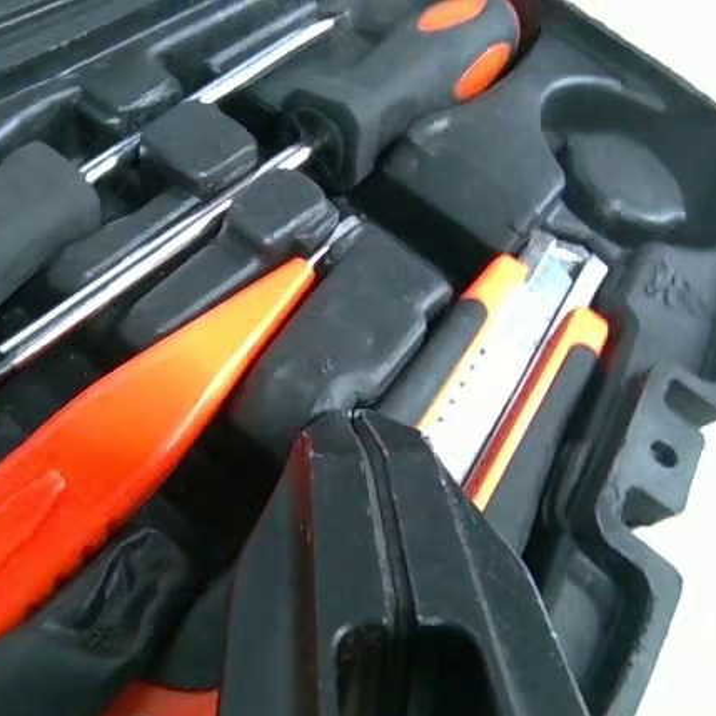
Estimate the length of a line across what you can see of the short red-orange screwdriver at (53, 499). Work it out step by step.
Actual size ≈ 1.7 cm
Edge pixels: (12, 456), (98, 546)
Size in pixels = √((98 − 12)² + (546 − 456)²) = 124 px
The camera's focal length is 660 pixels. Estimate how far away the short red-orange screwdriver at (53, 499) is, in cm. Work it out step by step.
Distance = focal length × actual size / size in pixels = 660 × 1.7 / 124 = 9.0 cm
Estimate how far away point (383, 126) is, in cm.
13.2
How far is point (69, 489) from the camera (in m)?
0.085
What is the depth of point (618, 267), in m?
0.136
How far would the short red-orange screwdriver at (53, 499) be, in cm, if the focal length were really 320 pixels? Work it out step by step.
Distance = focal length × actual size / size in pixels = 320 × 1.7 / 124 = 4.4 cm
